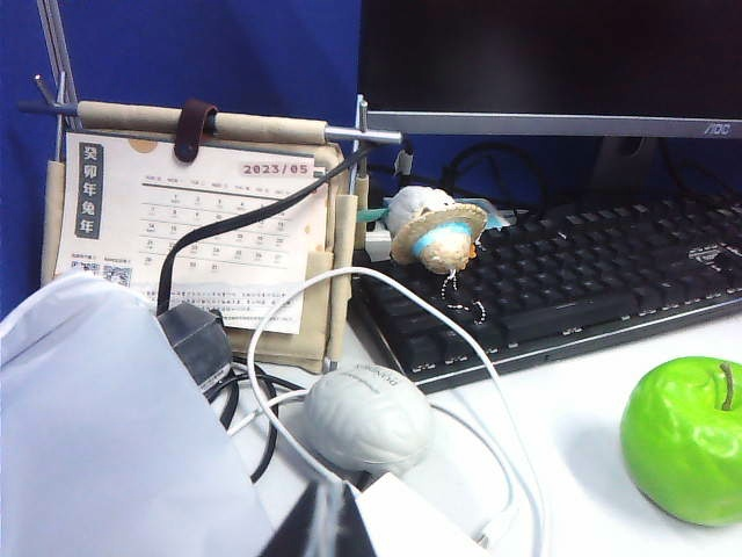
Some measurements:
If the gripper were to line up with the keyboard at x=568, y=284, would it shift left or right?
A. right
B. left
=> A. right
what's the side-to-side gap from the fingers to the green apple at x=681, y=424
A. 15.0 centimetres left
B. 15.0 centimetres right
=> B. 15.0 centimetres right
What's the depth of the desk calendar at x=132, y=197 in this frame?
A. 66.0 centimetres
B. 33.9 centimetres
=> B. 33.9 centimetres
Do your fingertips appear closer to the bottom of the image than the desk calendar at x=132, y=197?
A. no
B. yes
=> B. yes
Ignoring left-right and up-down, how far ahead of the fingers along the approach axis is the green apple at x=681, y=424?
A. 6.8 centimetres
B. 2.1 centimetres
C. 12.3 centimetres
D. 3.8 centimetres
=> C. 12.3 centimetres
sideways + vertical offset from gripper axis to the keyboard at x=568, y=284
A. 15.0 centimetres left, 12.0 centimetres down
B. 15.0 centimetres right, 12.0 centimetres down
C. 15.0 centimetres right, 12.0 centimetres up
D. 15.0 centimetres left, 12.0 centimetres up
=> B. 15.0 centimetres right, 12.0 centimetres down
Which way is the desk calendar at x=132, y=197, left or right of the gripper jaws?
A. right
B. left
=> B. left
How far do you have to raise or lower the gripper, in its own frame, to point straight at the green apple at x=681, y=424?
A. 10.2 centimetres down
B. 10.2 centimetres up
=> A. 10.2 centimetres down
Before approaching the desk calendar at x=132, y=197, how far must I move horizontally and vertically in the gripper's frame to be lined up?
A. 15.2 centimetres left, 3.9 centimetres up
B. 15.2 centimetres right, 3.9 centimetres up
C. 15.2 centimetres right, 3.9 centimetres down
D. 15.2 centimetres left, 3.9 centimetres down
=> D. 15.2 centimetres left, 3.9 centimetres down
